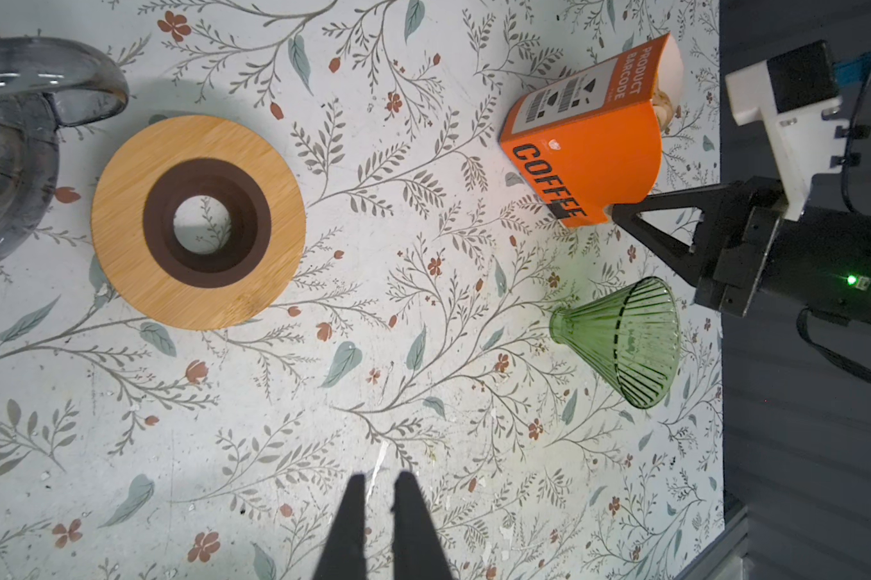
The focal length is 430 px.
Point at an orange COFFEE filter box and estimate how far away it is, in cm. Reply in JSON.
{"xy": [582, 130], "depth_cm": 29.7}
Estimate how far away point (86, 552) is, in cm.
21.5
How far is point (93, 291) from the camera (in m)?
0.213
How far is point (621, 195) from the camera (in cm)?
32.7
